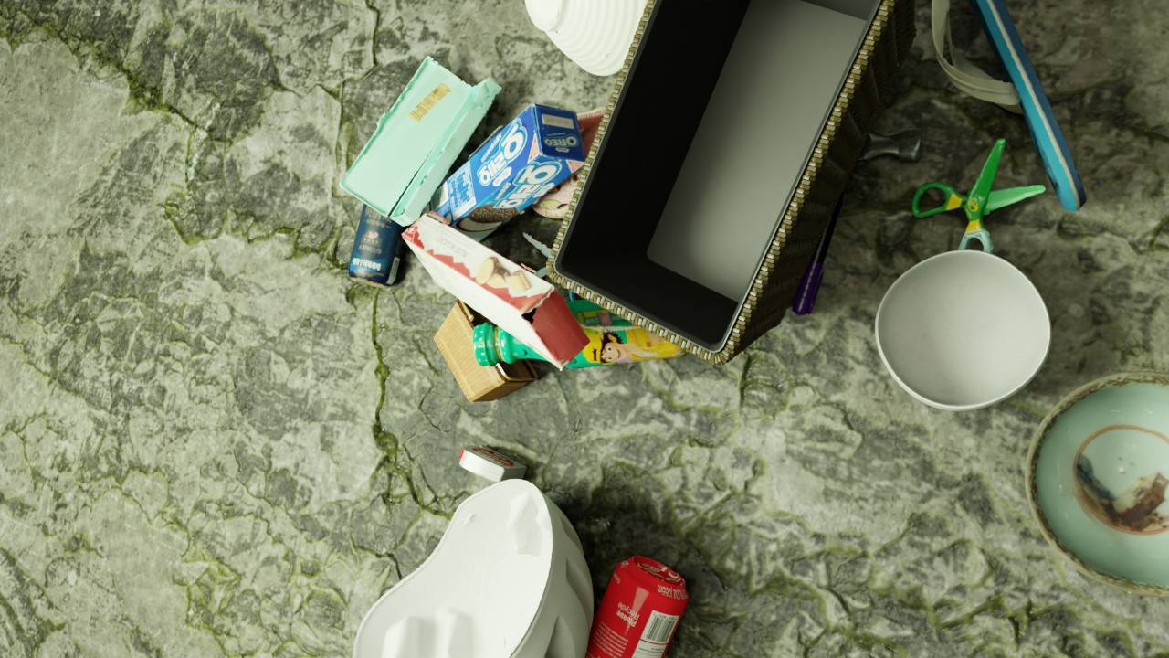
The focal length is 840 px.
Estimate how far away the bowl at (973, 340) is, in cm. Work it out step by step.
Edge pixels: (873, 330), (1050, 330)
True size ≈ 15.1 cm
Size in the image = 1050 - 873 = 177 px
Depth = focal length · true size / size in the image = 840 · 15.1 / 177 = 71.7 cm
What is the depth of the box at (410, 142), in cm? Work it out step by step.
Edge pixels: (491, 77), (397, 223)
True size ≈ 19.4 cm
Size in the image = √((491 - 397)² + (223 - 77)²) = 174 px
Depth = focal length · true size / size in the image = 840 · 19.4 / 174 = 93.7 cm
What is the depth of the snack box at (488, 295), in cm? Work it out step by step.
Edge pixels: (411, 225), (583, 347)
True size ≈ 20.4 cm
Size in the image = √((583 - 411)² + (347 - 225)²) = 211 px
Depth = focal length · true size / size in the image = 840 · 20.4 / 211 = 81.2 cm
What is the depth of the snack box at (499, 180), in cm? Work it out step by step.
Edge pixels: (440, 216), (576, 114)
True size ≈ 17.8 cm
Size in the image = √((576 - 440)² + (216 - 114)²) = 170 px
Depth = focal length · true size / size in the image = 840 · 17.8 / 170 = 88.0 cm
